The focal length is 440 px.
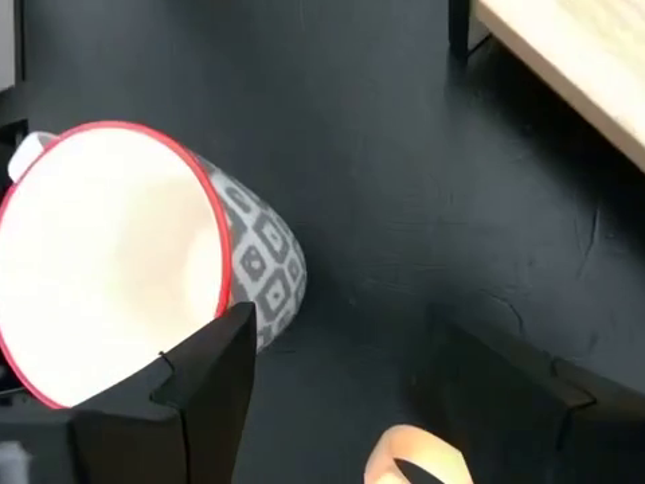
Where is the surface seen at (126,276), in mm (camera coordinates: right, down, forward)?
(-70, 12, 152)

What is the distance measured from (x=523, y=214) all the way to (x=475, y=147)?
3.6 centimetres

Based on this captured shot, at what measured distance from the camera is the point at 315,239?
0.703 ft

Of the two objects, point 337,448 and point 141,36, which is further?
point 141,36

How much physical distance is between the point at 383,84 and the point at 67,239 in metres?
0.15

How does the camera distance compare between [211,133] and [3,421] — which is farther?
[211,133]

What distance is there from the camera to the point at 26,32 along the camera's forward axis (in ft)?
0.91

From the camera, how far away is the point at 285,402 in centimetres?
21.1

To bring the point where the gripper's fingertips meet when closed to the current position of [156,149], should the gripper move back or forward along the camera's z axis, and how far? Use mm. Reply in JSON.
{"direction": "forward", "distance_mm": 19}

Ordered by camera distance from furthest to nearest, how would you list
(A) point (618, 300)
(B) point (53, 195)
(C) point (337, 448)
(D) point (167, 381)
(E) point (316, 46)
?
1. (E) point (316, 46)
2. (C) point (337, 448)
3. (A) point (618, 300)
4. (B) point (53, 195)
5. (D) point (167, 381)

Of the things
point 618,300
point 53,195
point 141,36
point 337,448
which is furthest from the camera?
point 141,36

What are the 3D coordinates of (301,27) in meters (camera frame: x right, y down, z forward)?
(-0.011, -0.112, 0.227)

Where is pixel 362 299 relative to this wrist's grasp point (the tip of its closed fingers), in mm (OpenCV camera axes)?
(14, 8, 96)

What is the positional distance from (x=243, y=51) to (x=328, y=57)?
0.160ft

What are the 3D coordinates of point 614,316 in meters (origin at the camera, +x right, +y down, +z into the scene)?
(0.116, 0.030, 0.178)

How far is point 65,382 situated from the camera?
12.7cm

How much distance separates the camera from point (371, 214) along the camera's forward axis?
0.21 metres

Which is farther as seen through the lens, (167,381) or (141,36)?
(141,36)

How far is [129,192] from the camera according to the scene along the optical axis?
14.4 cm

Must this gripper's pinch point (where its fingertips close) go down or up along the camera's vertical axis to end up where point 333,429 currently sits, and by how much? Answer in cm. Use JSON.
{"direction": "down", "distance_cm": 6.9}

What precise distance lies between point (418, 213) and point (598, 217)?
0.234 feet

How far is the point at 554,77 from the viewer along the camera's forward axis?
0.15 m

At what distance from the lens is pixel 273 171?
8.80 inches

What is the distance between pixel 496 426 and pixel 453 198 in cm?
13.7

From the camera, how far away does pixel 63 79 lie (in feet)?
0.88

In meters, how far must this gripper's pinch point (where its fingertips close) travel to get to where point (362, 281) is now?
0.10

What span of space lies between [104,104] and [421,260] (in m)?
0.21
